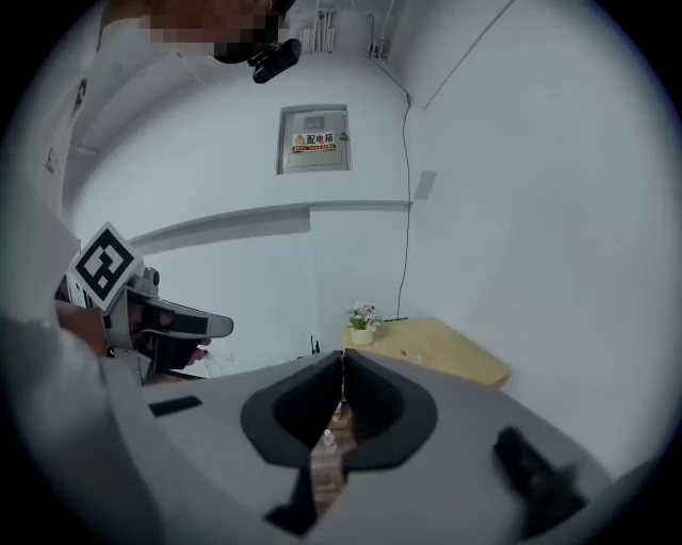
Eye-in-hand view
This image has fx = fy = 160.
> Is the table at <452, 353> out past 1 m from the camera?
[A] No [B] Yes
[A] No
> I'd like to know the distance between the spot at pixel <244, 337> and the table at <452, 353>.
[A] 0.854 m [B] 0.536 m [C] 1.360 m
[C] 1.360 m
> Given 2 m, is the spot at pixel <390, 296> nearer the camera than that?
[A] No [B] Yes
[B] Yes
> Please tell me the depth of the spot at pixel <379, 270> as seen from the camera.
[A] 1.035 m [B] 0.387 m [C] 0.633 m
[A] 1.035 m
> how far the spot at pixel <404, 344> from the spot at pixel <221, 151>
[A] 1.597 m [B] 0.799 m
[A] 1.597 m
